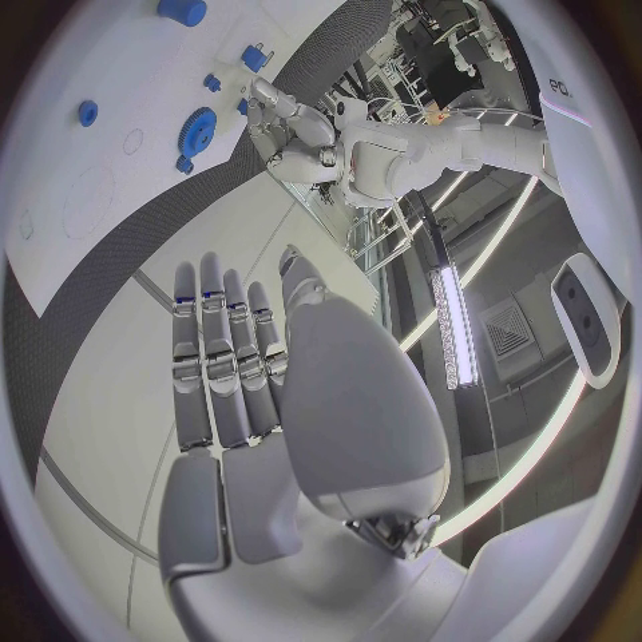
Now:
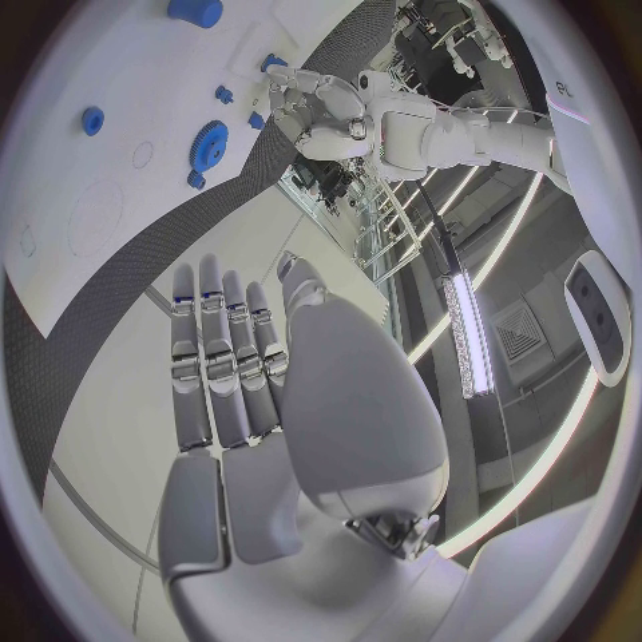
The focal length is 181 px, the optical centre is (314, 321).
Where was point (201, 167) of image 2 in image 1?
[189, 153]
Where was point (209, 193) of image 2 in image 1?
[197, 177]
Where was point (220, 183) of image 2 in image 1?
[208, 168]
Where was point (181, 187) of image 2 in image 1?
[170, 172]
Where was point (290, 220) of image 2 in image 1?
[282, 207]
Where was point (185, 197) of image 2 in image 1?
[174, 181]
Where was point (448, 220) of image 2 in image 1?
[441, 215]
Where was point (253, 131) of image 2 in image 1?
[242, 118]
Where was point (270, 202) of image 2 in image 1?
[262, 188]
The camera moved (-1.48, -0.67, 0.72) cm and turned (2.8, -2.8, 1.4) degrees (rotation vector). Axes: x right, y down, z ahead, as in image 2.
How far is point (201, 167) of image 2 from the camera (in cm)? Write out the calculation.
In image 1: (189, 153)
Lens distortion: too large to triangulate
Depth ≈ 18.4 cm
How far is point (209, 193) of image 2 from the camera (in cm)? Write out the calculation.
In image 1: (197, 177)
Lens distortion: too large to triangulate
Depth ≈ 28.6 cm
